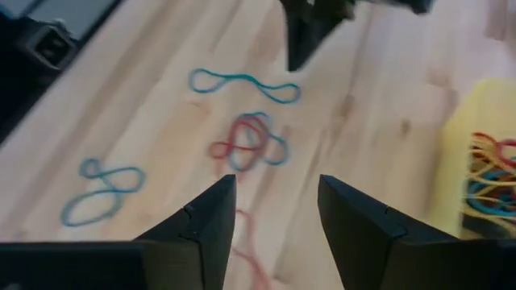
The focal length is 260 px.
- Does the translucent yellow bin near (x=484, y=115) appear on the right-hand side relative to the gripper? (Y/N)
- Y.
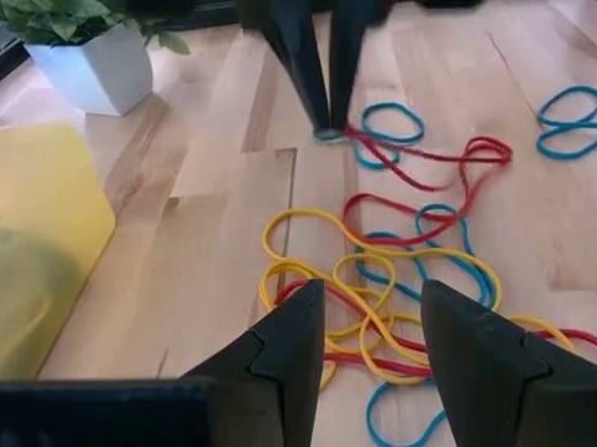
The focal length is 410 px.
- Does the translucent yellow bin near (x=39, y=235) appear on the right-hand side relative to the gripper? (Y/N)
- N.
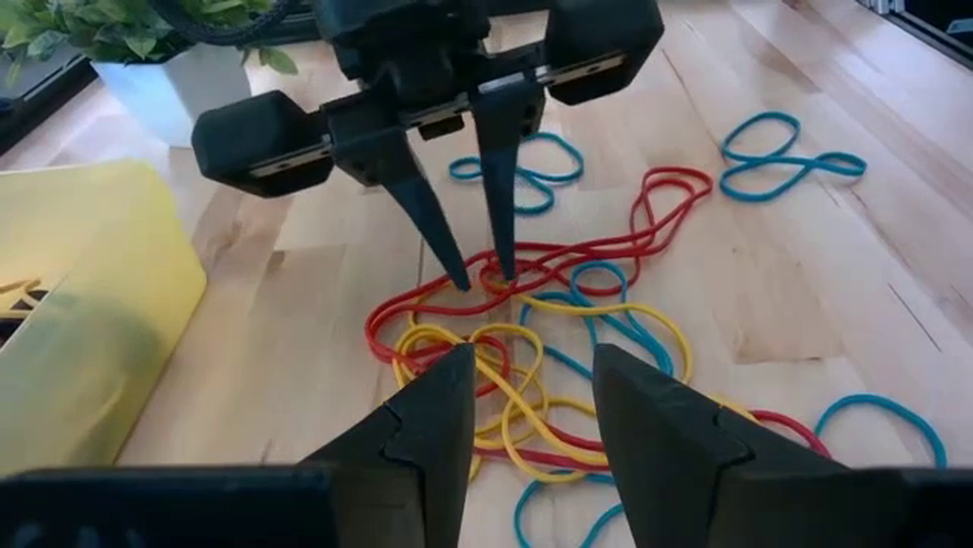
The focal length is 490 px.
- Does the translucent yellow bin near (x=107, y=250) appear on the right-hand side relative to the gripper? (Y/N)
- N.
